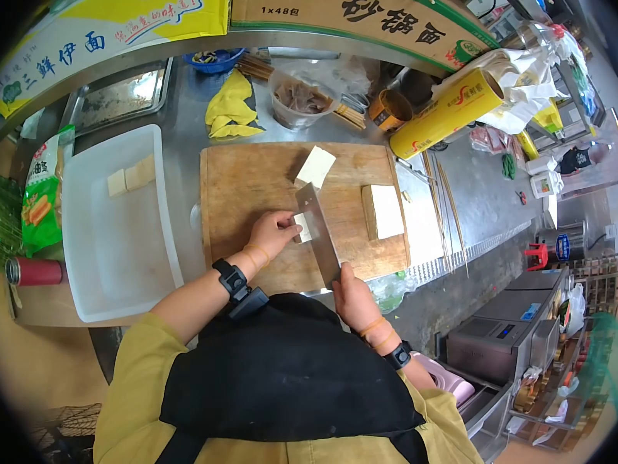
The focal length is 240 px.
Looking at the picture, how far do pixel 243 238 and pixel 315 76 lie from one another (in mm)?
488

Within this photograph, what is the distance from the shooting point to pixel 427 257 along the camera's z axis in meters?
1.65

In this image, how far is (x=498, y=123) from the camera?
18.23 inches

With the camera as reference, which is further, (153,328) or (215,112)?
(215,112)

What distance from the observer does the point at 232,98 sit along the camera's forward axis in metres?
0.50

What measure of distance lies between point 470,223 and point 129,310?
1066 mm

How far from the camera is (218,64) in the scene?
49.2 cm

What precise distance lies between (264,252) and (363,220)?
0.893 ft

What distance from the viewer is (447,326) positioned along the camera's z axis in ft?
5.35

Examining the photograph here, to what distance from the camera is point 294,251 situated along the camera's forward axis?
0.50 m

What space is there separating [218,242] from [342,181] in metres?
0.31

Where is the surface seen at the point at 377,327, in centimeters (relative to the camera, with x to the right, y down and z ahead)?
(10.8, 15.2, 34.0)

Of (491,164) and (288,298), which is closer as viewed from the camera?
(288,298)

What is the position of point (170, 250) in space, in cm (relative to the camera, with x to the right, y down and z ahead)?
(-24.1, 3.4, 35.9)

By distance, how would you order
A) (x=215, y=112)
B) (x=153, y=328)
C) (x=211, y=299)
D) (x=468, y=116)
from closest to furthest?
(x=153, y=328), (x=211, y=299), (x=468, y=116), (x=215, y=112)

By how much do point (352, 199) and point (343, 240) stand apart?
0.10 m

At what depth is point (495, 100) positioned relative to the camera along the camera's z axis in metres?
0.30

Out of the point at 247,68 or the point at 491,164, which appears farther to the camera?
the point at 491,164

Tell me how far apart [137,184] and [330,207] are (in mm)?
454

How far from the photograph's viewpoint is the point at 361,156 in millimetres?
575

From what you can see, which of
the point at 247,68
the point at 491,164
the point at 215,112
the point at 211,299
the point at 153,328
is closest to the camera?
the point at 153,328

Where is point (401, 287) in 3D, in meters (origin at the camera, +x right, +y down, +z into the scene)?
(0.440, 0.266, 1.053)

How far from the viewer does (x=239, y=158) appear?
0.49m
